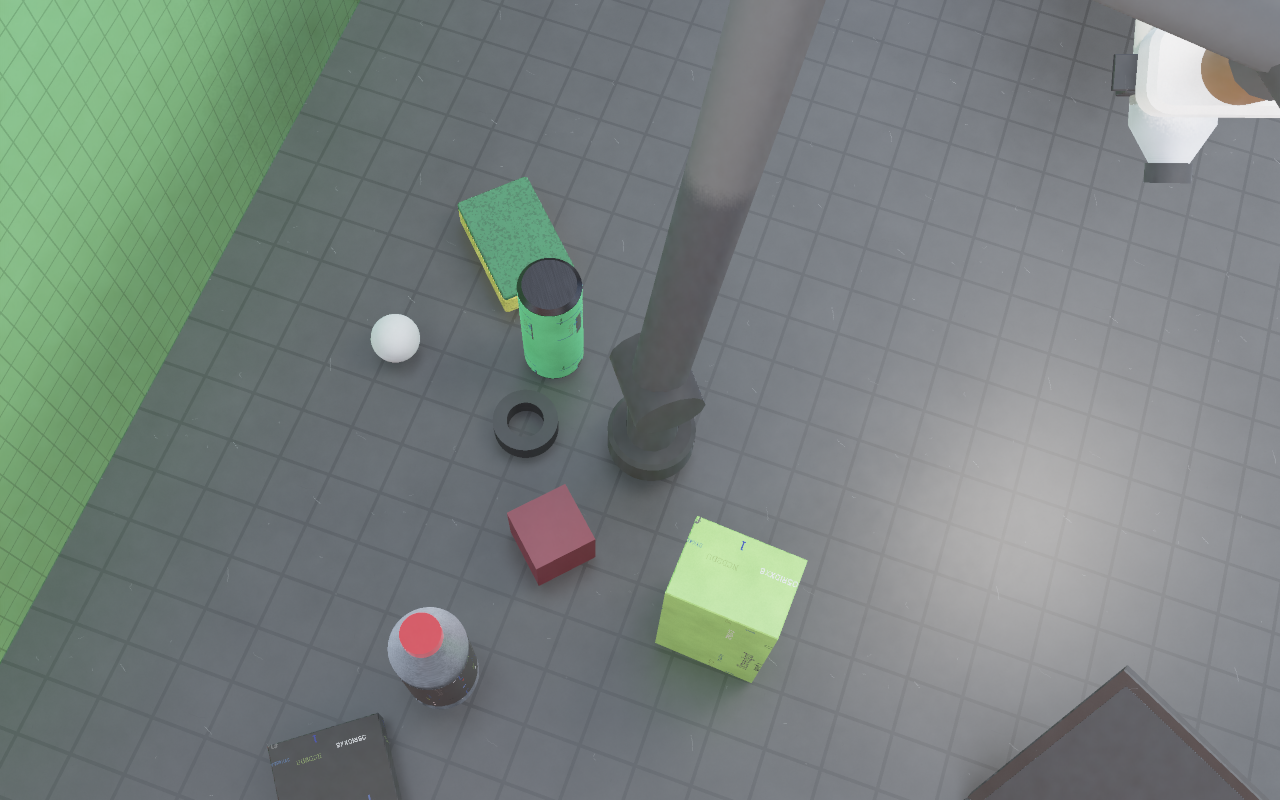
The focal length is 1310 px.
So which is further, the box near column 728, row 599 or the ball near column 395, row 338? Reply in plain English.
Answer:
The ball is farther.
How far is the box near column 728, row 599 from the cube near column 552, row 534? Reply in plain English.
Answer:
Best guess: 191mm.
Give me the range from the camera to the cube near column 552, row 534. Reply in plain English.
Answer:
Its depth is about 1057mm.
